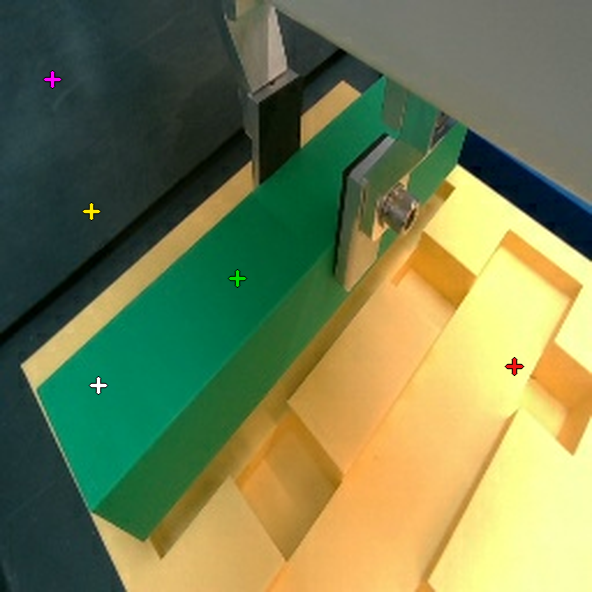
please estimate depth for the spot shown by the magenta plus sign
Roughly 235 millimeters

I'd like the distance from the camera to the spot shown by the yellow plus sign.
Roughly 253 millimeters

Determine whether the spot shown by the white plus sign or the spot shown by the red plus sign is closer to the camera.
The spot shown by the white plus sign

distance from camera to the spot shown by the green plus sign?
Roughly 123 millimeters

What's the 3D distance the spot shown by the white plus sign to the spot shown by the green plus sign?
Roughly 49 millimeters

